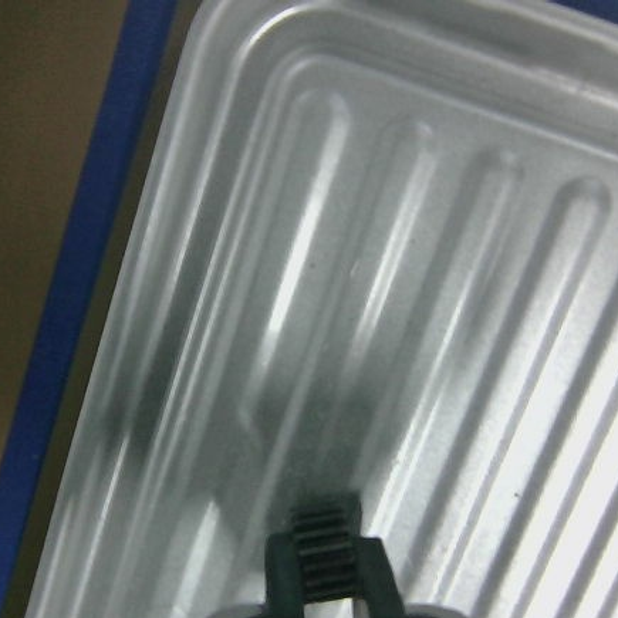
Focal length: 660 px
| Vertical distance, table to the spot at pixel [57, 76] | 0 mm. |
